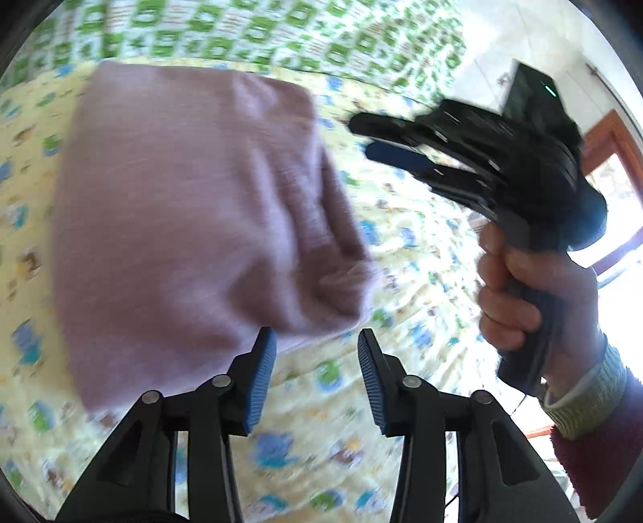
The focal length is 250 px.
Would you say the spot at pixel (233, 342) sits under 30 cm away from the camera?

yes

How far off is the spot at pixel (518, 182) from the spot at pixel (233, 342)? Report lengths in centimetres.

19.5

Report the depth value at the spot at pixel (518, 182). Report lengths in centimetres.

8.9

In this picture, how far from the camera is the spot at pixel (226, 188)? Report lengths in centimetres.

18.3

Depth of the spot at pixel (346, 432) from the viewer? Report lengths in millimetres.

173

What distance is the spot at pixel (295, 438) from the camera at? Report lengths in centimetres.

15.7

